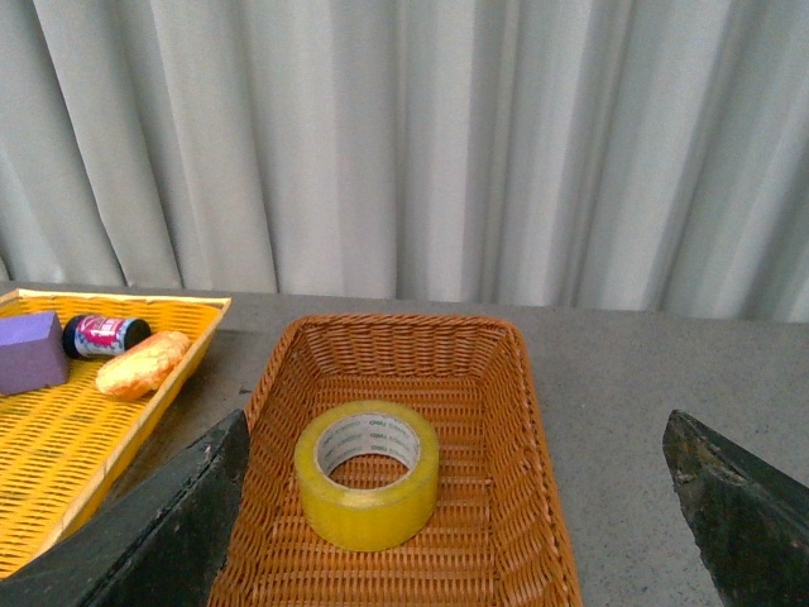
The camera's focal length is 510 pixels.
How does the arm need to move the fingertips, in the gripper frame, to reach the tape near (368, 474)? -> Go 40 mm left, 265 mm down and 223 mm forward.
Exercise: find the lateral displacement from the fingertips to the basket near (518, 419). -> For the basket near (518, 419): 85 mm right.
How far is the basket near (518, 419) beyond where the jaws currently end, along the gripper axis? -> 241 mm or so.
